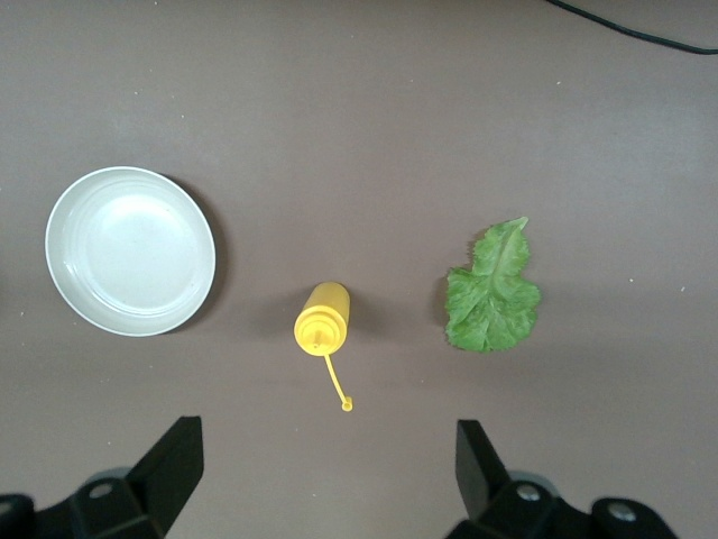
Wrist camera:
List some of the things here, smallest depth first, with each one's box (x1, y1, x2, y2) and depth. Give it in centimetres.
yellow squeeze bottle: [294, 282, 353, 412], 38.2 cm
green lettuce leaf: [445, 217, 541, 353], 52.1 cm
white plate: [45, 167, 215, 336], 52.2 cm

